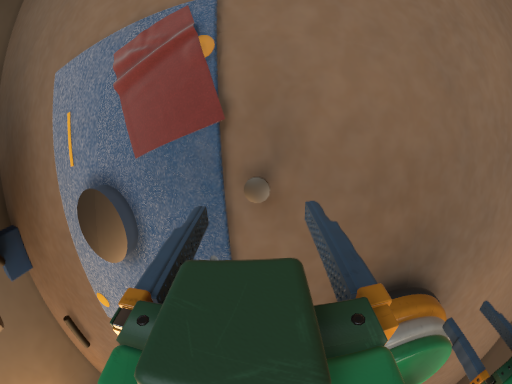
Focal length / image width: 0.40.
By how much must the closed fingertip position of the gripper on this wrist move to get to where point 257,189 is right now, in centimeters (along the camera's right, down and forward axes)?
(0.3, -2.1, 16.4)

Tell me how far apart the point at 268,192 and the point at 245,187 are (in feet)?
0.13

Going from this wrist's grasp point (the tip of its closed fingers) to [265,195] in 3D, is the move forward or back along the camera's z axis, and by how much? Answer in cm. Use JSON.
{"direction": "forward", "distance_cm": 16.7}

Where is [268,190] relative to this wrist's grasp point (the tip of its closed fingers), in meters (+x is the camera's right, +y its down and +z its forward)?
(0.020, -0.020, 0.165)

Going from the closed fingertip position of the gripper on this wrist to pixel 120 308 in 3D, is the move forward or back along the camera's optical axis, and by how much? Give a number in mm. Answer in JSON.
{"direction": "back", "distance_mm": 106}

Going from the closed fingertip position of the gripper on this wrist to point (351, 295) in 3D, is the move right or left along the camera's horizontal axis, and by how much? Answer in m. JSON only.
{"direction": "right", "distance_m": 0.039}

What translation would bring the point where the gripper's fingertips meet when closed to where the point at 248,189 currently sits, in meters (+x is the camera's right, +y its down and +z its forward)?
(-0.012, -0.021, 0.168)

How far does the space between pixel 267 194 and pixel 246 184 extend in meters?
0.04

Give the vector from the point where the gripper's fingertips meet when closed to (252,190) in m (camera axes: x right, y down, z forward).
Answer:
(-0.006, -0.020, 0.166)

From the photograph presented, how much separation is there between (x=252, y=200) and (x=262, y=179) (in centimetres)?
3.9

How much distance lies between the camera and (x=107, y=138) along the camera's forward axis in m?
0.39

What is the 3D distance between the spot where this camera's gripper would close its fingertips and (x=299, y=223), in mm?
243

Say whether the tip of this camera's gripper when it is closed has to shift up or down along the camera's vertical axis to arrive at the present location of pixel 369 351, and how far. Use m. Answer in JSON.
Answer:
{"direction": "down", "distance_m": 0.025}

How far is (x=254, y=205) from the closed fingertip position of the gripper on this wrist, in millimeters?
226

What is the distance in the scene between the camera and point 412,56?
27.1 centimetres

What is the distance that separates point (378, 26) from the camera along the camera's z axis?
0.876 feet

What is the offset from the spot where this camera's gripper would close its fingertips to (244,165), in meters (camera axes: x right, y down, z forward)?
(-0.021, -0.066, 0.209)

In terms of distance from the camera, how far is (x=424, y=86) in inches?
11.17

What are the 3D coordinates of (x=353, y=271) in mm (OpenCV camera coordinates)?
(44, 36, 80)

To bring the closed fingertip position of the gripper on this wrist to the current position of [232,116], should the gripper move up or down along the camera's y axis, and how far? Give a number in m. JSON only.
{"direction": "up", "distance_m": 0.156}
